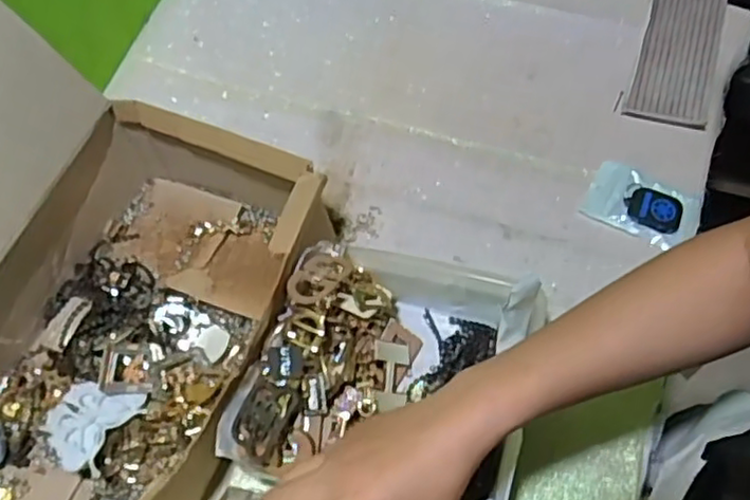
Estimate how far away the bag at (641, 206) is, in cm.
66.5
